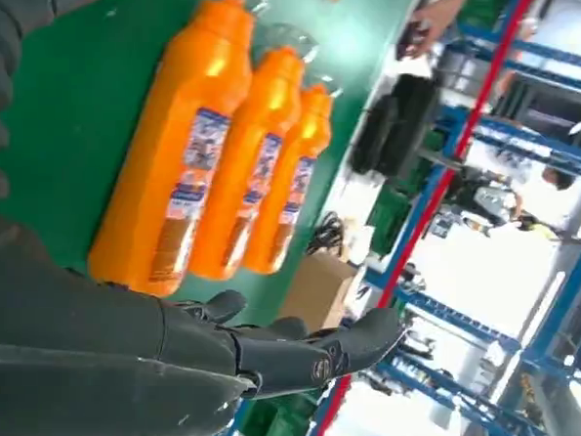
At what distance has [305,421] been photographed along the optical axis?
2804mm

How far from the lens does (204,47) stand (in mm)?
345

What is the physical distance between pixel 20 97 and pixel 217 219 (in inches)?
8.75

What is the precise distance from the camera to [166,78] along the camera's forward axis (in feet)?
1.137

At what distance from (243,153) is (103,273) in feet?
0.599

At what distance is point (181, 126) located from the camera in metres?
0.350

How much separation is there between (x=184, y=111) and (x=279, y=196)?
248 mm

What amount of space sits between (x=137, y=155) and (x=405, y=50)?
78.3 centimetres

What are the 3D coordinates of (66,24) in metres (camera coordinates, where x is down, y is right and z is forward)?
(-0.131, -0.151, 0.285)

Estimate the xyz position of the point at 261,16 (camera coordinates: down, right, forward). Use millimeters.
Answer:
(-221, -32, 461)

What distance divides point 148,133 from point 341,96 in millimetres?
493

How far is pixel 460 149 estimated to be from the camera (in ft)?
7.644

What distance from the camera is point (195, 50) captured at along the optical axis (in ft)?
1.129

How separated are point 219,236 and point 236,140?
0.349 feet

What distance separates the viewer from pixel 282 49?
1.518 feet

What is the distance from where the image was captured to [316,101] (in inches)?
22.10

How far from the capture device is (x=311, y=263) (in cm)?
96.8

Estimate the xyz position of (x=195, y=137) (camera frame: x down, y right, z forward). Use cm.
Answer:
(-6.8, -8.0, 35.9)
